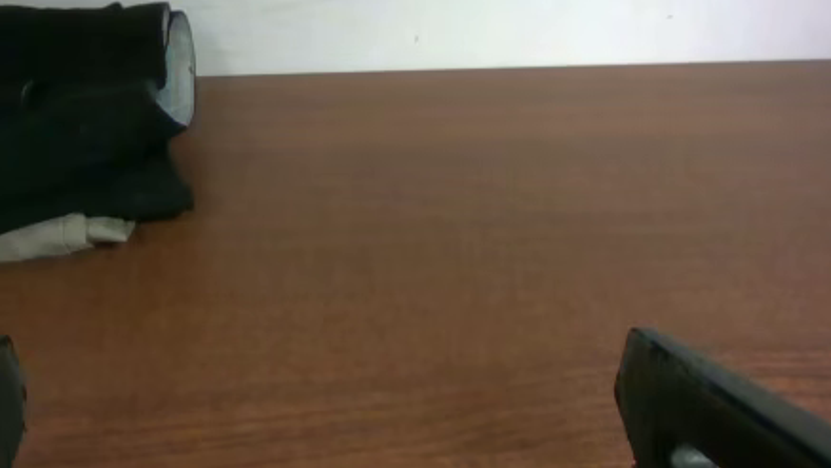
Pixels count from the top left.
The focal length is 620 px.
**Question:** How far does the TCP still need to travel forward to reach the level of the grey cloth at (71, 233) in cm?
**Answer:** 23.5 centimeters more.

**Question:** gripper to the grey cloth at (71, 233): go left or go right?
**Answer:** Left, I think.

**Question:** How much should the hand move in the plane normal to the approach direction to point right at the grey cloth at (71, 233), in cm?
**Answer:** It's 15.1 centimeters to the left and 13.6 centimeters down in the gripper's frame.

